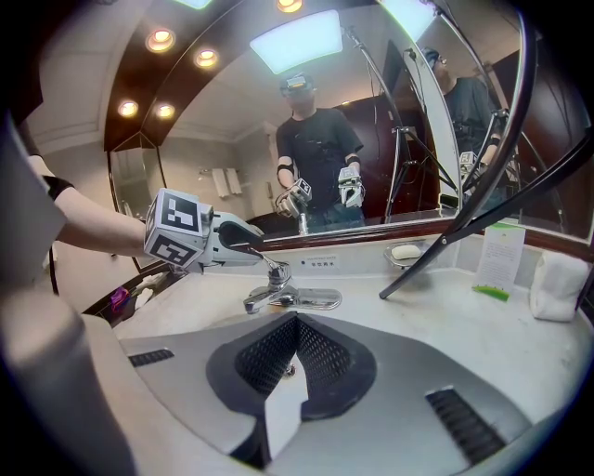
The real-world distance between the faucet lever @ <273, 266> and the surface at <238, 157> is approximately 211.7 cm.
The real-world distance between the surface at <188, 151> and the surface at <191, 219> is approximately 178.5 cm.
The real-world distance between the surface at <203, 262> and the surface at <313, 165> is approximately 81.5 cm.
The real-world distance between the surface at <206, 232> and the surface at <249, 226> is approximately 10.8 cm.
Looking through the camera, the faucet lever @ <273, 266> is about 30.7 cm away.
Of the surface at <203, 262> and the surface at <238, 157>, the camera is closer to the surface at <203, 262>.
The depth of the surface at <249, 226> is 29.0 cm.
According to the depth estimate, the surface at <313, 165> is 79.6 cm from the camera.
